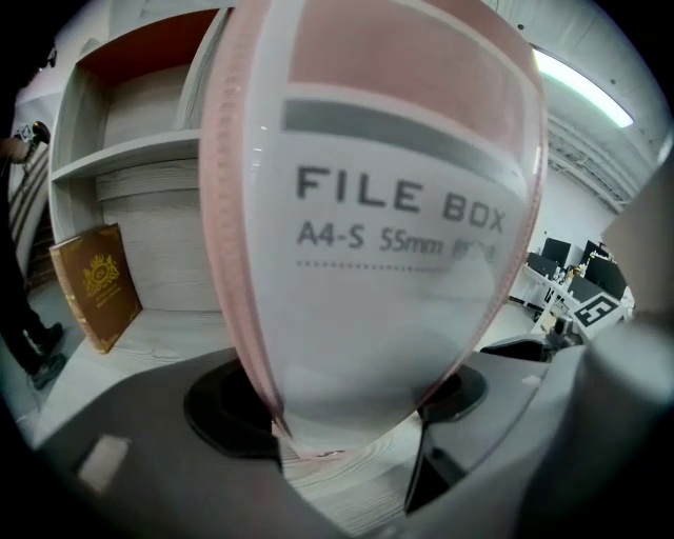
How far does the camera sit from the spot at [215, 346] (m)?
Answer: 0.242 m
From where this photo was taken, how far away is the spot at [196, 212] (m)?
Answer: 0.231 m
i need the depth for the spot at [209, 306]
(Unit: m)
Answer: 0.307 m
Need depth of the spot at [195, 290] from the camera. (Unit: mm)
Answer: 283 mm
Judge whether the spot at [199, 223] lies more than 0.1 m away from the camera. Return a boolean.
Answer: True
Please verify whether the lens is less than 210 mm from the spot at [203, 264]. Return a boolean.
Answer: False
